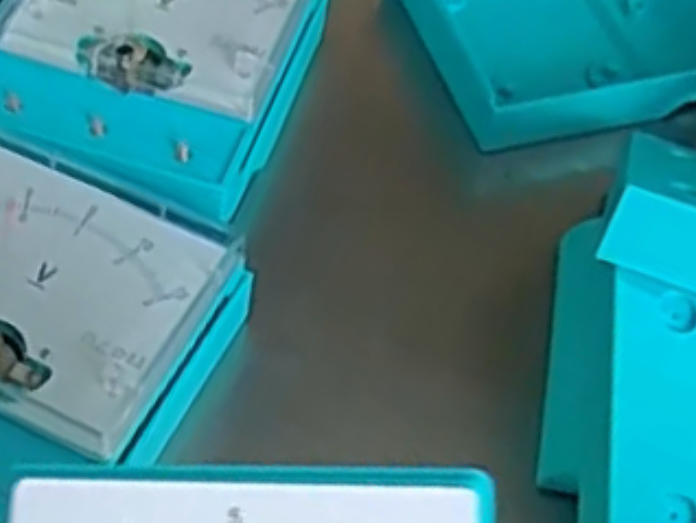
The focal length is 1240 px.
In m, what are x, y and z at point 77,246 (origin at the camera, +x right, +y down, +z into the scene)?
(-0.082, -0.005, 0.371)

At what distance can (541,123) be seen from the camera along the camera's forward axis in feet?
1.529

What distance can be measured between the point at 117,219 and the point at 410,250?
0.110 metres

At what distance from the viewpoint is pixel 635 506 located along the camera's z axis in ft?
1.109

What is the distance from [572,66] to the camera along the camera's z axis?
487 millimetres

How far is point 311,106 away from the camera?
0.478 m

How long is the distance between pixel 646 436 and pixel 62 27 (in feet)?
0.772

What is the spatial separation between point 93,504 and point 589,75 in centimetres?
30.4

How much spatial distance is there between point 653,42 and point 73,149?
0.749 ft

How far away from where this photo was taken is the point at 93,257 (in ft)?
1.213

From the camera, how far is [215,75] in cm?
42.4

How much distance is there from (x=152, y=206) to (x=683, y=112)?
0.216m

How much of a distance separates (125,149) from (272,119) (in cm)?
5.9

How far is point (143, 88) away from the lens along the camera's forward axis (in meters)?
0.419

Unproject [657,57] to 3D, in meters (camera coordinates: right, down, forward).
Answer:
(0.114, -0.076, 0.485)

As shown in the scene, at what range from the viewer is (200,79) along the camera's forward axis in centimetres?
42.3

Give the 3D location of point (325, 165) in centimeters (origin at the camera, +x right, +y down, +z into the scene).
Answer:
(-0.9, -3.5, 46.1)

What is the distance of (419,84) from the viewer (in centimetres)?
49.0
